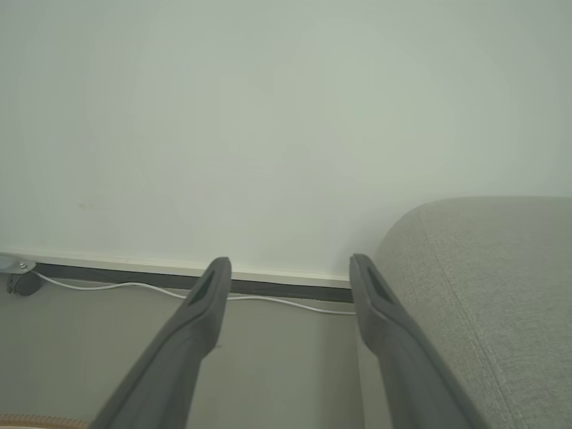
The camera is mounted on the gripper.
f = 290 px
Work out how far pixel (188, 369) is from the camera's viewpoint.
About 70 mm.

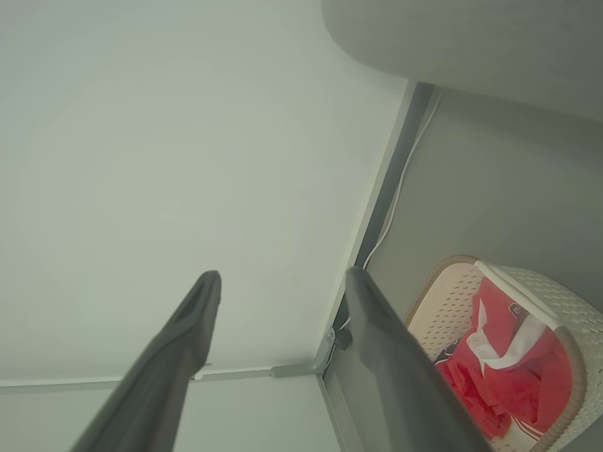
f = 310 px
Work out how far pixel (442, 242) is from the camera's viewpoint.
About 682 mm.

